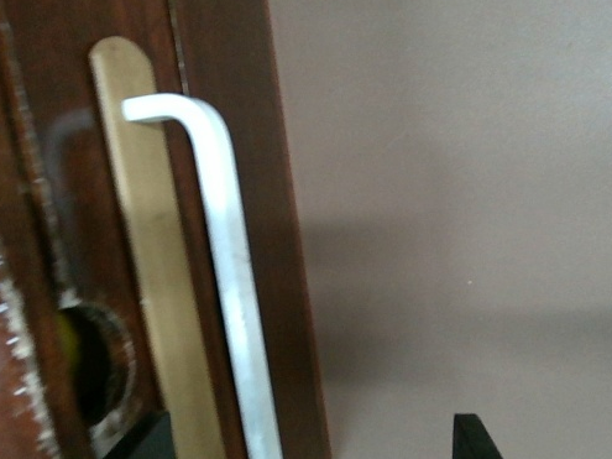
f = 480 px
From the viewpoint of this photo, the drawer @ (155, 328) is 170 millimeters away.
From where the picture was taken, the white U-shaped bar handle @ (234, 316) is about 168 millimeters away.
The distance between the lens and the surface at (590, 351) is 273 millimeters.
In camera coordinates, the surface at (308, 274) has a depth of 328 millimeters.
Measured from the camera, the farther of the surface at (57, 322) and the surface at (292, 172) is the surface at (292, 172).
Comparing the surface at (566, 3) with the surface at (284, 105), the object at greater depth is the surface at (284, 105).
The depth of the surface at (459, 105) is 278 millimeters.
